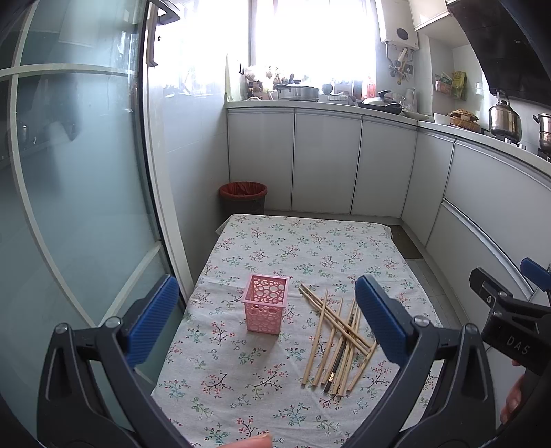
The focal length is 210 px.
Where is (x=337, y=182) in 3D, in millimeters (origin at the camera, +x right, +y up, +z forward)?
(443, 215, 1252)

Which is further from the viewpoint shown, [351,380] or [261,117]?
[261,117]

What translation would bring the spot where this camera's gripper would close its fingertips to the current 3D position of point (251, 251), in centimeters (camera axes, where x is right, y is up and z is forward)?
(-4.3, -6.6, 49.7)

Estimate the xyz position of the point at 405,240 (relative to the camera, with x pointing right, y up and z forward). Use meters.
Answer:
(0.938, -0.154, 1.198)

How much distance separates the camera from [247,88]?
1466 mm

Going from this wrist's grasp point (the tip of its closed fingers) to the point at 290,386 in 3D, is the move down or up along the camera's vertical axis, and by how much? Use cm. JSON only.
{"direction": "down", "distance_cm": 25.5}

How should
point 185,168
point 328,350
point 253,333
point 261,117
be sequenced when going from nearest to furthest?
point 328,350, point 253,333, point 185,168, point 261,117

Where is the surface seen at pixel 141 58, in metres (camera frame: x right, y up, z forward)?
(-0.233, 0.296, 0.260)

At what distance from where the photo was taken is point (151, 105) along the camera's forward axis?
331 millimetres

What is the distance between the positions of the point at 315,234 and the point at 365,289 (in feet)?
2.031

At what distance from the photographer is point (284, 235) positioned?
2.286ft

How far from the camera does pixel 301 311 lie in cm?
43.7

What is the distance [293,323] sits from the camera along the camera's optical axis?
407 millimetres

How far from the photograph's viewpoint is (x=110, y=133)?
0.254 m

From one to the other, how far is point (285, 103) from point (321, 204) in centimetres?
66.8

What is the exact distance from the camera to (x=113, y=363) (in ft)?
0.140

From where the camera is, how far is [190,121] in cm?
73.2

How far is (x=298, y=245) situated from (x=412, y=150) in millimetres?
1071

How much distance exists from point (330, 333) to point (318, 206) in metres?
1.039

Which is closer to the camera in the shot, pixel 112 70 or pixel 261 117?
pixel 112 70

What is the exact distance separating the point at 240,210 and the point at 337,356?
2.841 ft

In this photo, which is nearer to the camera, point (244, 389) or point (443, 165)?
point (244, 389)

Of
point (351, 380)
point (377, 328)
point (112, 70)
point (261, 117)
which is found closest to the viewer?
point (377, 328)

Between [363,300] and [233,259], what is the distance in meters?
0.519

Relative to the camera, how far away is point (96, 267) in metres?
0.244

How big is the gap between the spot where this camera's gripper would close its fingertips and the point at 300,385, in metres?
0.299

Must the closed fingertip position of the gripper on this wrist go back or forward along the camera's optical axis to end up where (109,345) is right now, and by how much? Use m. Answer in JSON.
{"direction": "back", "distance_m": 0.081}
